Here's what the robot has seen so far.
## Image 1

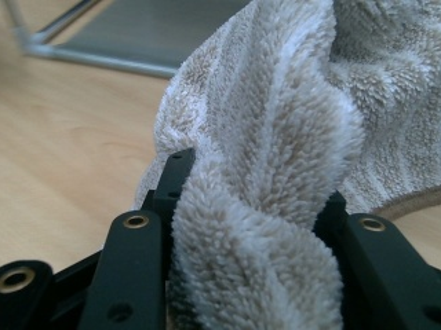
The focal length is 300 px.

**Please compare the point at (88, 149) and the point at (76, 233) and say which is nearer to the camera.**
the point at (76, 233)

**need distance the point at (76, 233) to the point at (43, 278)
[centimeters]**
12.0 cm

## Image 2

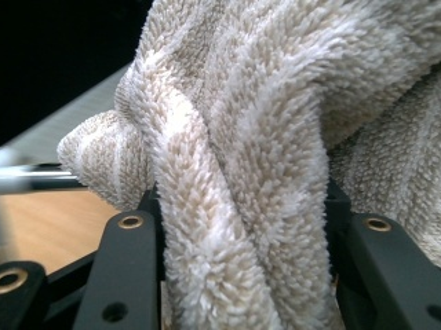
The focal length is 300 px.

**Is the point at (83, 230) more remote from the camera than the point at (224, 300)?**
yes

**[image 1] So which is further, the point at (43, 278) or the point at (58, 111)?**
the point at (58, 111)

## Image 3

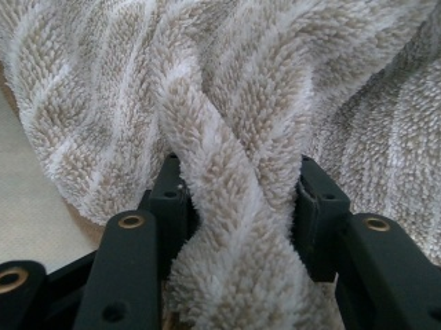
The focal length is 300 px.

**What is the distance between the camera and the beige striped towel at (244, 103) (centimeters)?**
8.5 cm

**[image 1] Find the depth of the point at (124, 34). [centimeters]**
31.0 cm

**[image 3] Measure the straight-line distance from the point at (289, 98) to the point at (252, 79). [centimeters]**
1.2 cm

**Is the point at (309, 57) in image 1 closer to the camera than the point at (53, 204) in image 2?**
yes

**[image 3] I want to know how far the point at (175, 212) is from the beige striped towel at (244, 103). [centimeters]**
3.6 cm

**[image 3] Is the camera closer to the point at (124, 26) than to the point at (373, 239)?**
no

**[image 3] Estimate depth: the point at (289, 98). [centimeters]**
8.2 cm

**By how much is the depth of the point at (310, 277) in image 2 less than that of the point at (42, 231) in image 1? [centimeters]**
9.6 cm

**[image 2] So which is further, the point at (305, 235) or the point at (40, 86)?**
the point at (40, 86)

